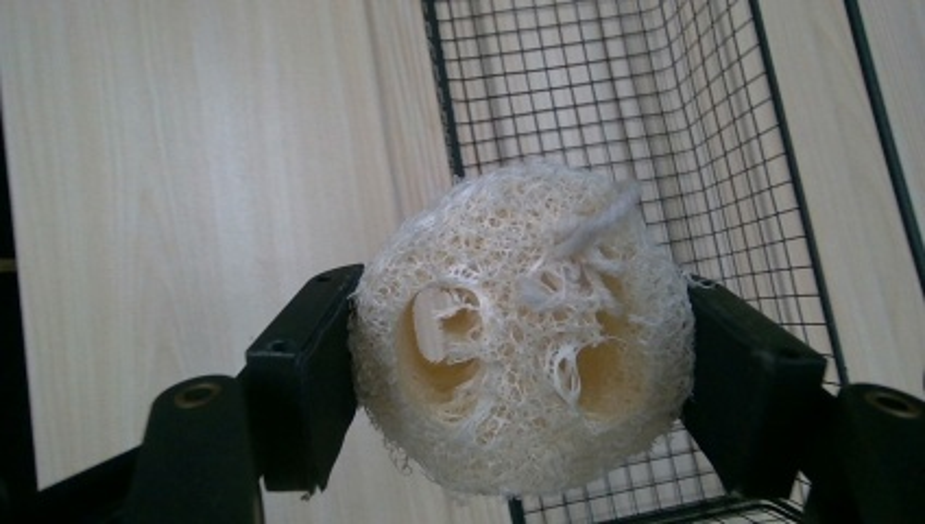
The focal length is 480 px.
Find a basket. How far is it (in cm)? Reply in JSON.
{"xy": [625, 86], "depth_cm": 28.5}
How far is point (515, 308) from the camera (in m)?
0.072
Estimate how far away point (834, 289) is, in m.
0.277
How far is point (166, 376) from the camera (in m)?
0.254
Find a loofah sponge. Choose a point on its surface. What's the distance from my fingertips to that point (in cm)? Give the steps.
Where the fingertips would meet: at (498, 298), depth ≈ 11.2 cm
Loofah sponge: at (522, 330), depth ≈ 7.2 cm
Forward = object depth − fingertip depth = 7.2 − 11.2 = -4.0 cm
Right of the fingertips ≈ 0.0 cm
Down from the fingertips ≈ 0.2 cm
Total distance = √(forward² + right² + down²) = √((-4.0)² + 0.0² + 0.2²) = 4.0 cm
